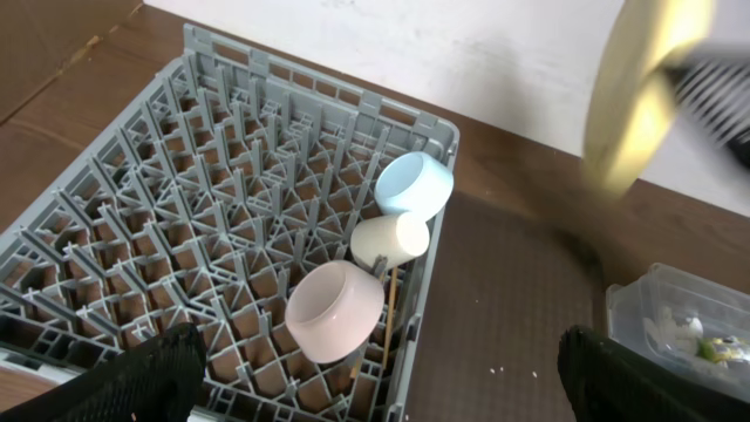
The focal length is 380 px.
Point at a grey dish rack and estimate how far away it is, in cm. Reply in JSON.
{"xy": [209, 199], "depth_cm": 54.8}
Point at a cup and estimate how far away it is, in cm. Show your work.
Pixel: (334, 306)
Edges: (299, 345), (369, 274)
Apparent size = √((369 − 299)² + (345 − 274)²) = 100 px
True size ≈ 10.8 cm
Depth = focal length × true size ÷ apparent size = 380 × 10.8 ÷ 100 = 41.0 cm
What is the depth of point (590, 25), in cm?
57.9
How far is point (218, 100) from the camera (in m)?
0.649
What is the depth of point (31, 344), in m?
0.421
